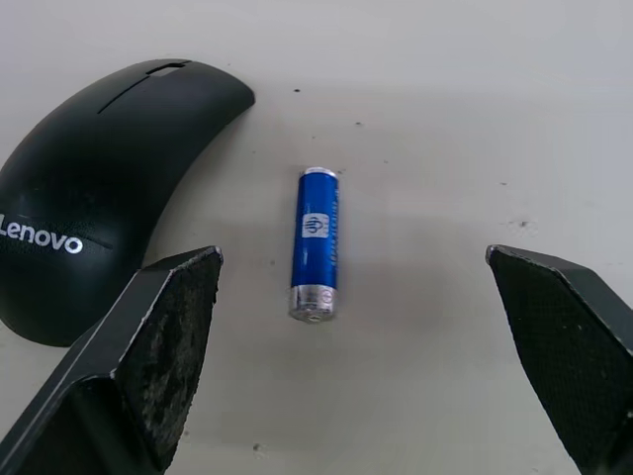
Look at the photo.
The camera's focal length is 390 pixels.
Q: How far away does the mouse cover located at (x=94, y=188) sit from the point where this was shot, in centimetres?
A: 11.1 cm
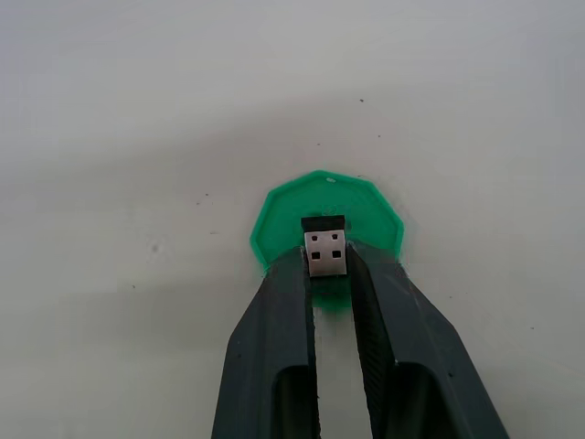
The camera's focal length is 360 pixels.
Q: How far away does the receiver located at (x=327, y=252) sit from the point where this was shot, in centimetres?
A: 10.1 cm
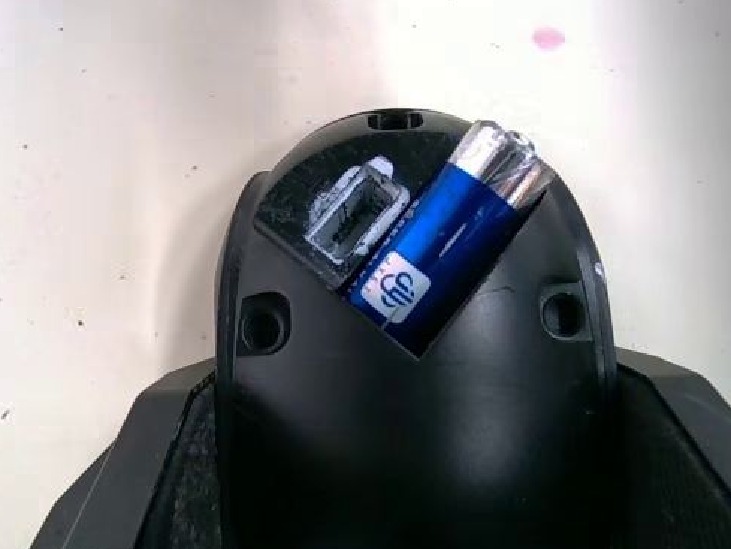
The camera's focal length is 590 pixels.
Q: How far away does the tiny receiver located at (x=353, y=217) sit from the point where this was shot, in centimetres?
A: 8.3 cm
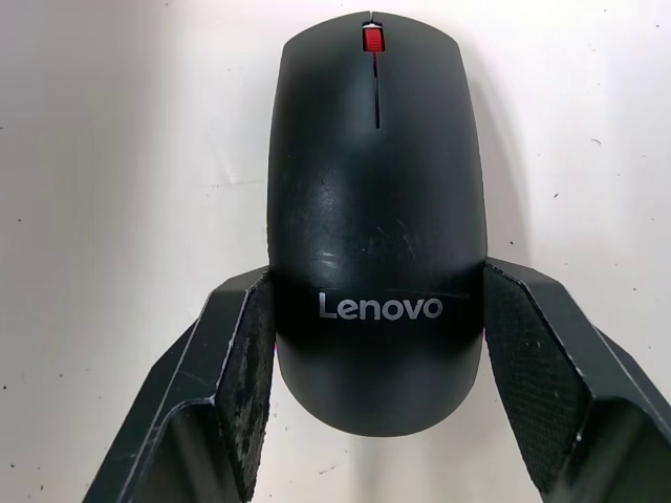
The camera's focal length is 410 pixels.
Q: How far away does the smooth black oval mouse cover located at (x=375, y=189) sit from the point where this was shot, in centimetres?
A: 8.9 cm
